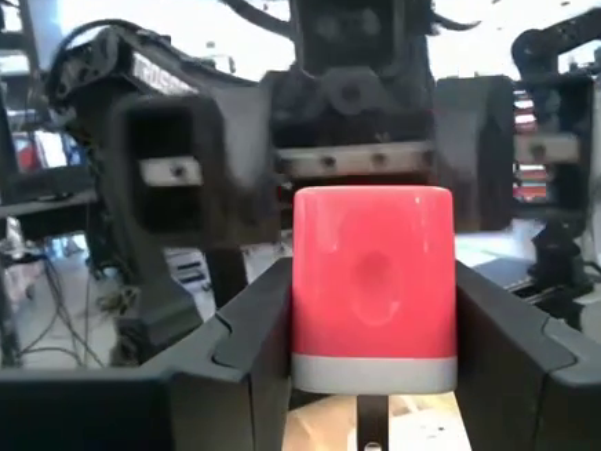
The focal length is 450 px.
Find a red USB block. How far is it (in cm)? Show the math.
Pixel: (372, 290)
Endpoints: (374, 186), (374, 395)
Span in pixels = 395 − 186 = 209 px
Actual span ≈ 4.0 cm
Distance = focal length × actual span / span in pixels = 450 × 4.0 / 209 = 8.6 cm
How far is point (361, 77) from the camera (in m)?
0.186
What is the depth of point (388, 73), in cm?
19.2
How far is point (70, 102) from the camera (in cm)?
41.9
